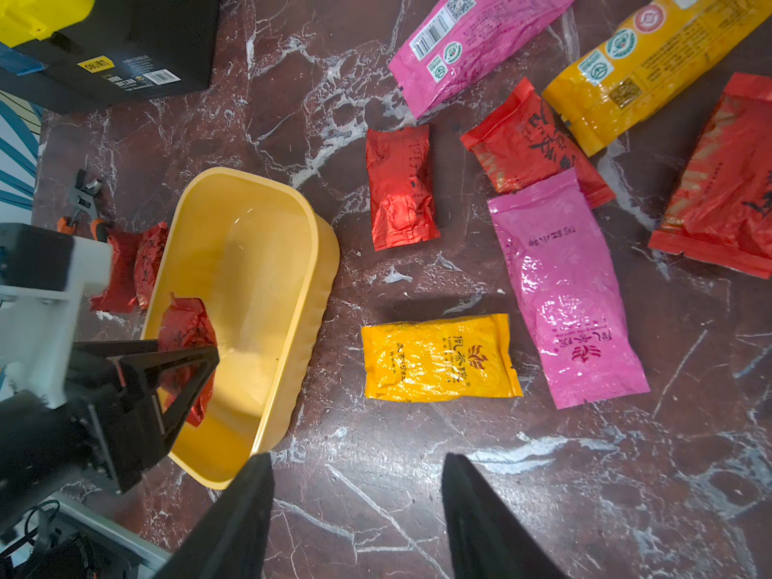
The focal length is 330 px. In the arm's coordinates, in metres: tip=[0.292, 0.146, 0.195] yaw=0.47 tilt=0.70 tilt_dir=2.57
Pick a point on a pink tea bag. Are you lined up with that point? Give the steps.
Pink tea bag: pixel (561, 270)
Going straight down, the gripper lands at: (439, 387)
Error right in the image ≈ 0.078 m
Error up in the image ≈ 0.074 m
Image right, in the arm's axes = (cos(yaw), sin(yaw)) = (cos(0.47), sin(0.47)) = (0.892, 0.453)
Image up, in the arm's axes = (-sin(yaw), cos(yaw)) = (-0.453, 0.892)
Move = error right × image right + error up × image up = 0.078 × (0.892, 0.453) + 0.074 × (-0.453, 0.892) = (0.036, 0.101) m
Target = tip + move = (0.292, 0.146) + (0.036, 0.101) = (0.328, 0.247) m
Length of the move = √(0.036² + 0.101²) = 0.107 m
Lined up (within 0.02 m)? 0.107 ≥ 0.02, so no
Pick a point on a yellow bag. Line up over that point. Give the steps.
Yellow bag: pixel (438, 360)
Going straight down, the gripper lands at: (439, 387)
Error right in the image ≈ 0.001 m
Error up in the image ≈ 0.019 m
Image right, in the arm's axes = (cos(yaw), sin(yaw)) = (cos(0.47), sin(0.47)) = (0.892, 0.453)
Image up, in the arm's axes = (-sin(yaw), cos(yaw)) = (-0.453, 0.892)
Move = error right × image right + error up × image up = 0.001 × (0.892, 0.453) + 0.019 × (-0.453, 0.892) = (-0.008, 0.017) m
Target = tip + move = (0.292, 0.146) + (-0.008, 0.017) = (0.284, 0.163) m
Length of the move = √((-0.008)² + 0.017²) = 0.019 m
Lined up to begin with (within 0.02 m)? 0.019 < 0.02, so yes
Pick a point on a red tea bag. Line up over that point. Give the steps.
Red tea bag: pixel (397, 151)
Going straight down, the gripper lands at: (439, 387)
Error right in the image ≈ -0.030 m
Error up in the image ≈ 0.173 m
Image right, in the arm's axes = (cos(yaw), sin(yaw)) = (cos(0.47), sin(0.47)) = (0.892, 0.453)
Image up, in the arm's axes = (-sin(yaw), cos(yaw)) = (-0.453, 0.892)
Move = error right × image right + error up × image up = -0.030 × (0.892, 0.453) + 0.173 × (-0.453, 0.892) = (-0.105, 0.141) m
Target = tip + move = (0.292, 0.146) + (-0.105, 0.141) = (0.187, 0.287) m
Length of the move = √((-0.105)² + 0.141²) = 0.176 m
Lined up to begin with (within 0.02 m)? 0.176 ≥ 0.02, so no
